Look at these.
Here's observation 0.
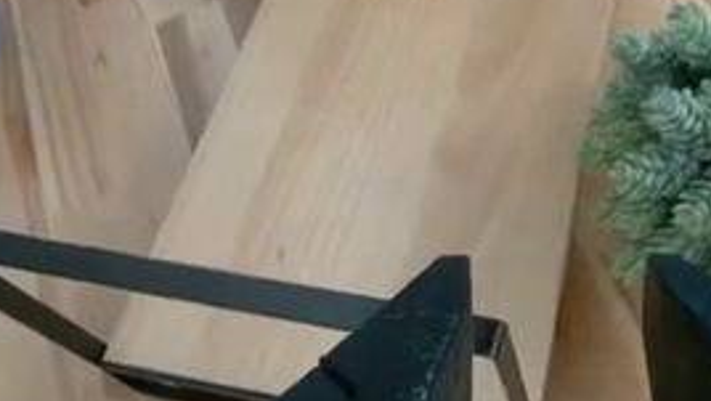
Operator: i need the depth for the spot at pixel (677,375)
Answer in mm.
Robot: approximately 88 mm
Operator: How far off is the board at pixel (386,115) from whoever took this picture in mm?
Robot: approximately 438 mm
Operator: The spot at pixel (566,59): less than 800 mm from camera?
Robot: yes
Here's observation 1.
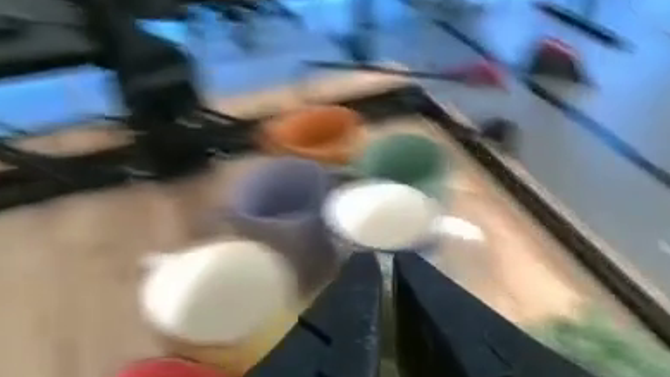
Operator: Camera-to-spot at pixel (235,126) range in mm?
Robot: approximately 798 mm
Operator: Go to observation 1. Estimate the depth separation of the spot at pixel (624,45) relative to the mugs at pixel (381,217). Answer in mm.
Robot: approximately 2573 mm
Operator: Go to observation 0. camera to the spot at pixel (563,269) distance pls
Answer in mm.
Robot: approximately 381 mm
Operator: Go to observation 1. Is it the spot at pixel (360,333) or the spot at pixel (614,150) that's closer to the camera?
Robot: the spot at pixel (360,333)
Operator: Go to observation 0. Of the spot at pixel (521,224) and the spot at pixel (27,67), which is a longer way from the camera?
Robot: the spot at pixel (27,67)
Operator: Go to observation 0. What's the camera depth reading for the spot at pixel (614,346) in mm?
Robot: approximately 398 mm
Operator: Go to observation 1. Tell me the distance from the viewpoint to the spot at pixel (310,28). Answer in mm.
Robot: approximately 3303 mm
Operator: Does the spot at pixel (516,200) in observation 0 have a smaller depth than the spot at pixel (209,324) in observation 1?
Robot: no
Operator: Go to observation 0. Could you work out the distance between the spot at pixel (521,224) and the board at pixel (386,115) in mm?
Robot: approximately 94 mm
